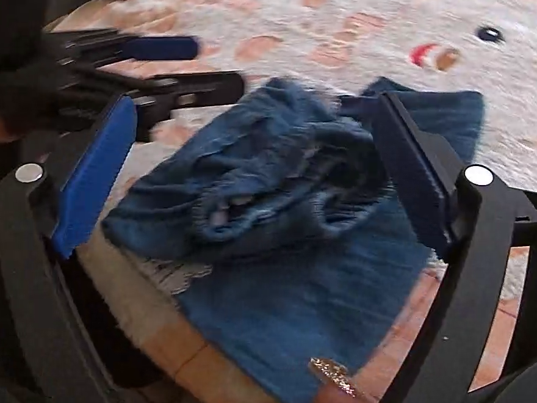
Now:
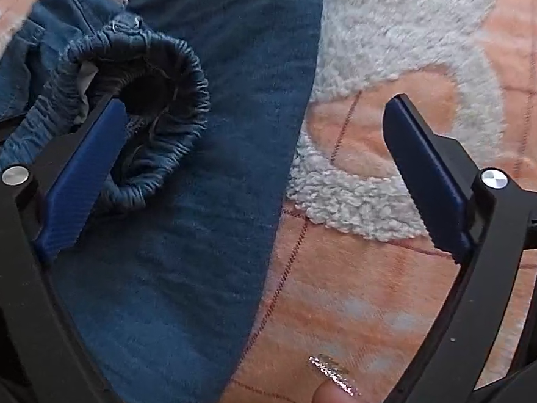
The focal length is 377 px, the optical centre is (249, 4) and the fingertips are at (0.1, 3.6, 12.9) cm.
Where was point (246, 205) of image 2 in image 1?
[407, 259]
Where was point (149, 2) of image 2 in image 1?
[357, 115]
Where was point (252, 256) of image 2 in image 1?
[400, 292]
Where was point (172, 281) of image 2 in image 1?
[336, 302]
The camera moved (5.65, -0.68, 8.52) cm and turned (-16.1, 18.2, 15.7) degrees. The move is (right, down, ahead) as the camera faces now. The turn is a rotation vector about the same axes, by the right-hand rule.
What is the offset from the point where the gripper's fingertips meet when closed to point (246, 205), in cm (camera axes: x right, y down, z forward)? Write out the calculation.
In image 1: (407, 259)
Lens distortion: too large to triangulate
Depth by eye: about 13.0 cm
Right of the camera: about -0.1 cm
Down from the camera: about 7.7 cm
Offset = (right, down, depth) - fingertips = (-0.1, 7.7, 13.0) - (0.1, 3.6, 12.9) = (-0.2, 4.1, 0.1) cm
Would the fingertips close on that exact spot? no
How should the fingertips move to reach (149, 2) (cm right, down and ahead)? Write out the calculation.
In image 1: (357, 115)
Lens distortion: too large to triangulate
Depth by eye: about 20.6 cm
Right of the camera = (x - centre x) * depth / focal length = (149 - 249) * 20.6 / 377 = -5.5 cm
Down from the camera = (y - centre y) * depth / focal length = (2 - 4) * 20.6 / 377 = -0.1 cm
Offset = (right, down, depth) - fingertips = (-5.5, -0.1, 20.6) - (0.1, 3.6, 12.9) = (-5.6, -3.7, 7.7) cm
Would the fingertips close on that exact spot? no
